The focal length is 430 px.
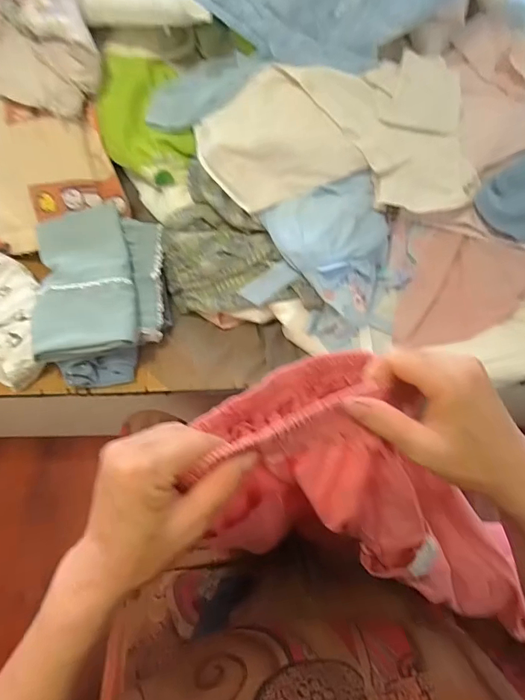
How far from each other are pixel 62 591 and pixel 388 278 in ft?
2.11

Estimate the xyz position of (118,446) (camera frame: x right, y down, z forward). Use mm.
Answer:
(-87, 59, 259)

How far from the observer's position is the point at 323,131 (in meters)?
0.66

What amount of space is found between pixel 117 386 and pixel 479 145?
0.70 metres

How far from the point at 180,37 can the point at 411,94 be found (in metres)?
0.39

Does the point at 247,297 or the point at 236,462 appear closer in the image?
the point at 236,462

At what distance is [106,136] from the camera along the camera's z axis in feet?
2.33

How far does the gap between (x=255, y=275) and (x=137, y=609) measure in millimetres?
477

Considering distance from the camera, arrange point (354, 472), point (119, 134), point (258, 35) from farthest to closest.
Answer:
1. point (119, 134)
2. point (258, 35)
3. point (354, 472)

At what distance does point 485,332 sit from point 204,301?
0.46 metres

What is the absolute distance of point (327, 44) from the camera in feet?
2.08

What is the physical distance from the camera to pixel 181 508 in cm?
25.2

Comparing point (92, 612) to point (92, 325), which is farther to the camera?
point (92, 325)

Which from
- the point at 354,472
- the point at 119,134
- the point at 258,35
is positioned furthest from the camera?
the point at 119,134

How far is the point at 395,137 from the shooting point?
2.158 feet

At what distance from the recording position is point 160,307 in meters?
0.71

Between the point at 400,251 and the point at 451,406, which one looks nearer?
the point at 451,406

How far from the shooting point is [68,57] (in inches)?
25.62

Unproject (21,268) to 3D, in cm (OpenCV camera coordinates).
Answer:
(-43.0, -14.6, 76.3)

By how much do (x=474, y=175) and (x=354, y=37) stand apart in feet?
0.91

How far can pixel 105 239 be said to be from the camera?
0.70 meters

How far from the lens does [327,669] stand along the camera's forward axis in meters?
0.26

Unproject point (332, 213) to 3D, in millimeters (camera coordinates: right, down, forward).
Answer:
(110, -215, 669)
